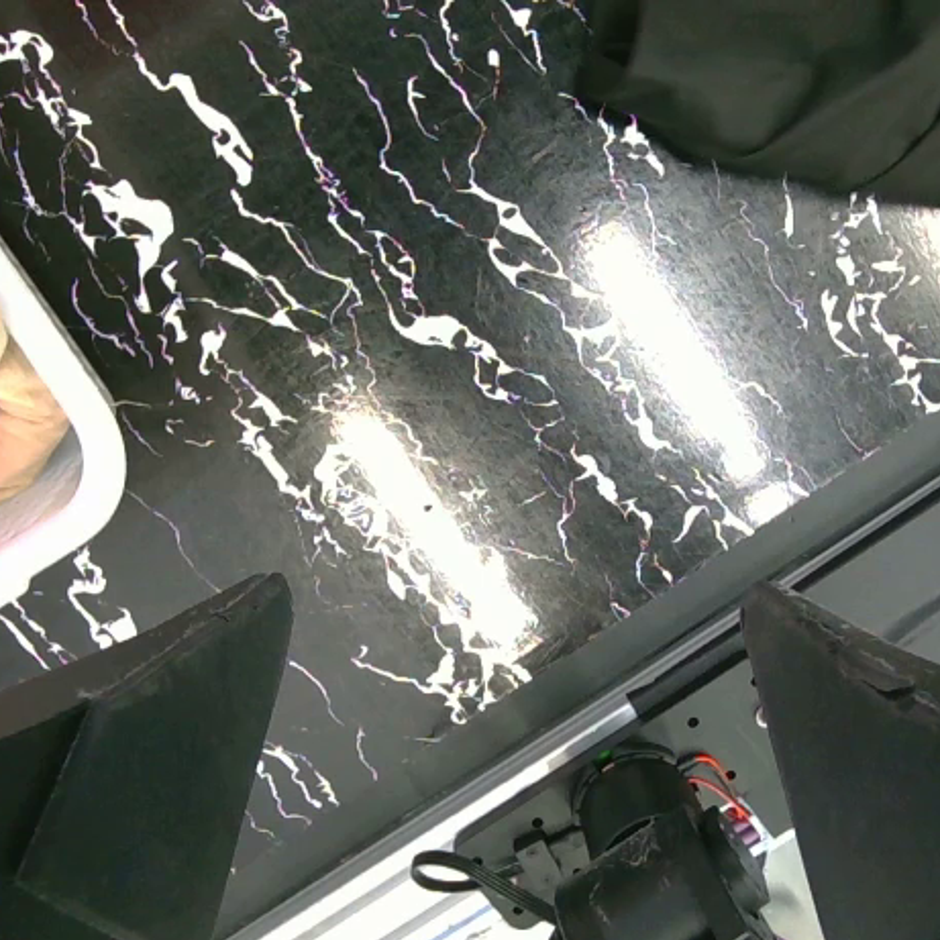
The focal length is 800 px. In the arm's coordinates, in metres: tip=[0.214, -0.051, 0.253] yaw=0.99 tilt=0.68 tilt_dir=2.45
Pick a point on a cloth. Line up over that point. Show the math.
Cloth: at (902, 100)
Going straight down, the gripper lands at: (478, 438)
Error right in the picture ~ 0.191 m
Error up in the picture ~ 0.158 m
Picture right, in the arm's axes = (cos(yaw), sin(yaw)) = (cos(0.99), sin(0.99)) = (0.549, 0.836)
Picture up, in the arm's axes = (-sin(yaw), cos(yaw)) = (-0.836, 0.549)
Move = error right * picture right + error up * picture up = 0.191 * (0.549, 0.836) + 0.158 * (-0.836, 0.549) = (-0.027, 0.246) m
New position = tip + move = (0.214, -0.051) + (-0.027, 0.246) = (0.187, 0.195) m
Length of the move = sqrt((-0.027)**2 + 0.246**2) = 0.247 m
Already lined up (within 0.02 m)? 0.247 >= 0.02, so no
